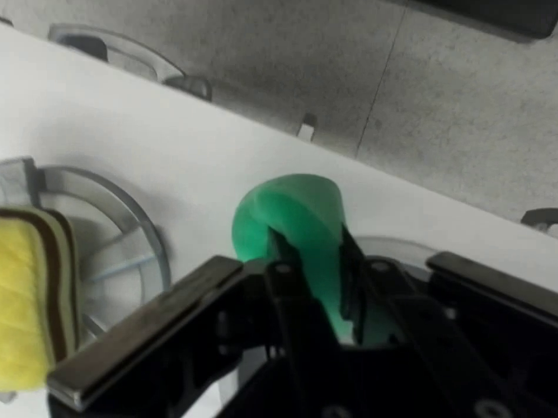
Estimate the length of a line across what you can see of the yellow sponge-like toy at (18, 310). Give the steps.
Physical size: about 8.4 cm
Edges: (9, 207), (26, 389)
Size in pixels = sqrt((26 - 9)^2 + (389 - 207)^2) = 183 px
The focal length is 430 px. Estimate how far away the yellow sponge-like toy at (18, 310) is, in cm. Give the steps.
Distance from the camera = focal length * physical size / size in pixels = 430 * 8.4 / 183 = 19.7 cm
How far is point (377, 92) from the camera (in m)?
0.620
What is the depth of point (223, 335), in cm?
12.0
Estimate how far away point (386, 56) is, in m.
0.611
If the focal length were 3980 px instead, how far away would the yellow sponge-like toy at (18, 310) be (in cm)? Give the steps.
Distance from the camera = focal length * physical size / size in pixels = 3980 * 8.4 / 183 = 182.7 cm
